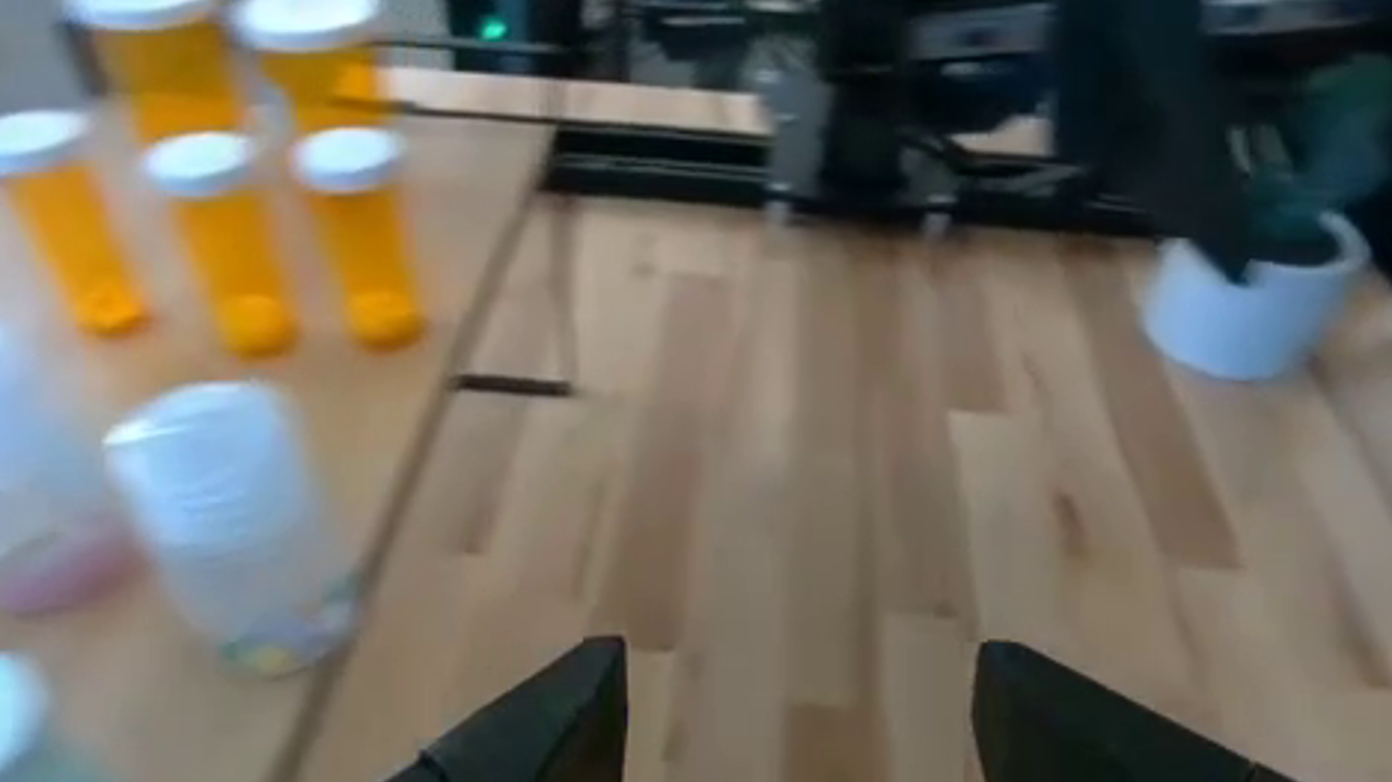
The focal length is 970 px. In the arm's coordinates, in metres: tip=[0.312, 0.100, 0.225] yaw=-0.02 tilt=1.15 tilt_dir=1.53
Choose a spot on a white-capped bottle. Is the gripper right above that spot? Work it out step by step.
White-capped bottle: at (206, 456)
Spot straight below the gripper: below the image
Gap right in the image ~ -0.112 m
Gap up in the image ~ 0.076 m
Image right, in the arm's axes = (cos(yaw), sin(yaw)) = (cos(-0.02), sin(-0.02)) = (1.000, -0.020)
Image up, in the arm's axes = (-sin(yaw), cos(yaw)) = (0.020, 1.000)
Move = gap right * image right + gap up * image up = -0.112 * (1.000, -0.020) + 0.076 * (0.020, 1.000) = (-0.110, 0.078) m
Goal = tip + move = (0.312, 0.100) + (-0.110, 0.078) = (0.202, 0.178) m
Distance to move = sqrt((-0.110)**2 + 0.078**2) = 0.135 m
Lined up (within 0.02 m)? 0.135 >= 0.02, so no
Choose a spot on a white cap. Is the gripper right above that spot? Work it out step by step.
White cap: at (346, 159)
Spot straight below the gripper: below the image
Gap right in the image ~ -0.116 m
Gap up in the image ~ 0.192 m
Image right, in the arm's axes = (cos(yaw), sin(yaw)) = (cos(-0.02), sin(-0.02)) = (1.000, -0.020)
Image up, in the arm's axes = (-sin(yaw), cos(yaw)) = (0.020, 1.000)
Move = gap right * image right + gap up * image up = -0.116 * (1.000, -0.020) + 0.192 * (0.020, 1.000) = (-0.112, 0.194) m
Goal = tip + move = (0.312, 0.100) + (-0.112, 0.194) = (0.200, 0.294) m
Distance to move = sqrt((-0.112)**2 + 0.194**2) = 0.224 m
Lined up (within 0.02 m)? 0.224 >= 0.02, so no
